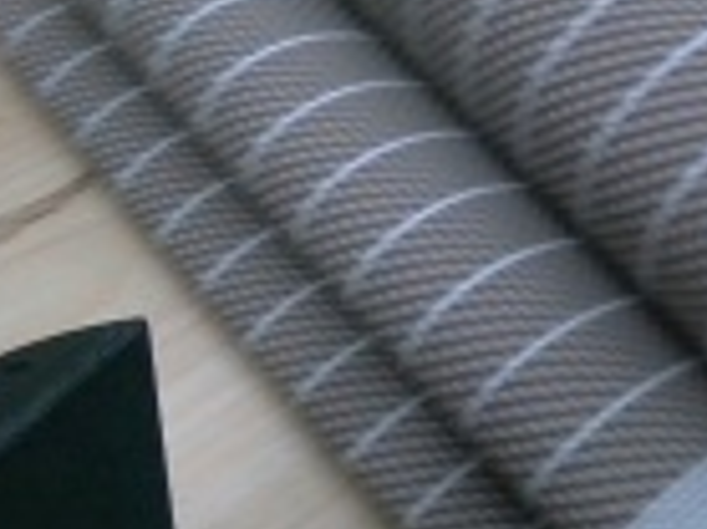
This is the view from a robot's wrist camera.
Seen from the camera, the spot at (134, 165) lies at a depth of 7.8 inches.
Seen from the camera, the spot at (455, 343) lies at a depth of 5.8 inches.
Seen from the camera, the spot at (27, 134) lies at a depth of 8.4 inches.
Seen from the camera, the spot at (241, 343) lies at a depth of 7.2 inches.
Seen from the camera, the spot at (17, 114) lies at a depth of 8.5 inches.
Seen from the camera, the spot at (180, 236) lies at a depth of 7.4 inches.
